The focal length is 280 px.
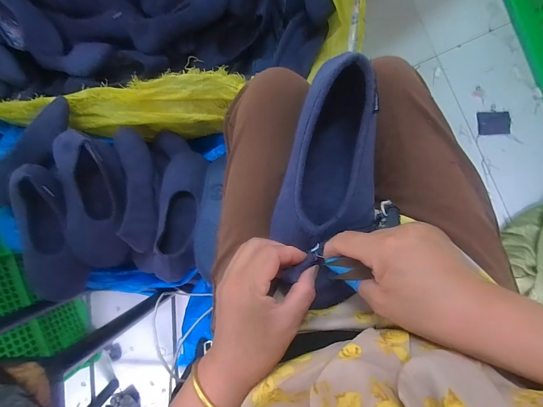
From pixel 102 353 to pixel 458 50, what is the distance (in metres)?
1.341

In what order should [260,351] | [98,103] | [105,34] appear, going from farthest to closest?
[105,34]
[98,103]
[260,351]

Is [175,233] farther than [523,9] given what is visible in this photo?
No

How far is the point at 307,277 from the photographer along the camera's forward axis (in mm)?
259

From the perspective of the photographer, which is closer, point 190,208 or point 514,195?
point 190,208

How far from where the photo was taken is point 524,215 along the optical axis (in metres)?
0.740

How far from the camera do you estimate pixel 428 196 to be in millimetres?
305

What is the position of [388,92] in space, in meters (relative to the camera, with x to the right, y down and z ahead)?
(0.127, -0.121, 0.305)

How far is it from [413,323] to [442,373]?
0.044 meters

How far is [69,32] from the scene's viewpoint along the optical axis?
2.170 ft

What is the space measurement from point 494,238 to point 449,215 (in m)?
0.063

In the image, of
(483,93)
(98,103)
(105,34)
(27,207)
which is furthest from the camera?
(483,93)

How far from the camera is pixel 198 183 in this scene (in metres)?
0.568

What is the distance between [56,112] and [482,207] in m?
0.724

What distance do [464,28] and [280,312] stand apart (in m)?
0.939

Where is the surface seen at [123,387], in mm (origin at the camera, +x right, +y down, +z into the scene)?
(-448, 557, 844)

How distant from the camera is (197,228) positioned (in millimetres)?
543

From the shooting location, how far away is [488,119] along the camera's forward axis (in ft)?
2.442

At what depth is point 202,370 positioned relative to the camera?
0.793 ft

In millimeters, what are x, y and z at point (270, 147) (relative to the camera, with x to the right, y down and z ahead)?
(-1, -63, 314)

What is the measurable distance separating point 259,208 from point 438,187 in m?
0.198

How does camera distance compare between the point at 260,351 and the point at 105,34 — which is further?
the point at 105,34

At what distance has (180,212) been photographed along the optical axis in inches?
21.53
